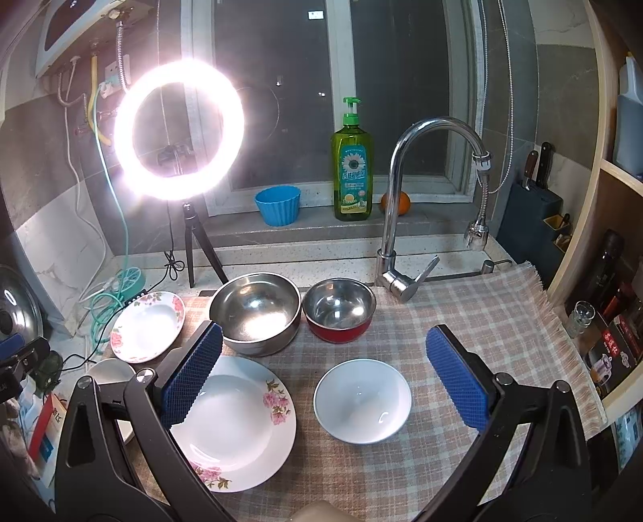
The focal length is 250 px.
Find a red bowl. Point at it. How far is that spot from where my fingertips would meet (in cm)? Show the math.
Where the fingertips would meet: pixel (323, 322), depth ≈ 12.9 cm
Red bowl: pixel (338, 310), depth ≈ 40.0 cm
Ahead = object depth − fingertip depth = 40.0 − 12.9 = 27.1 cm
Right of the fingertips ≈ 2.7 cm
Down from the fingertips ≈ 5.7 cm
Straight-line distance = √(ahead² + right² + down²) = √(27.1² + 2.7² + 5.7²) = 27.8 cm
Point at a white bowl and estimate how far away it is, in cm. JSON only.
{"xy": [363, 400], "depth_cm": 27.0}
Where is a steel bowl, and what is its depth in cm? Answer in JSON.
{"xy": [257, 317], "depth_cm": 38.3}
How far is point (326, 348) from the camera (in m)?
0.356
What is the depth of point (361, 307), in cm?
38.5
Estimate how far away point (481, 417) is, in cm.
5.4
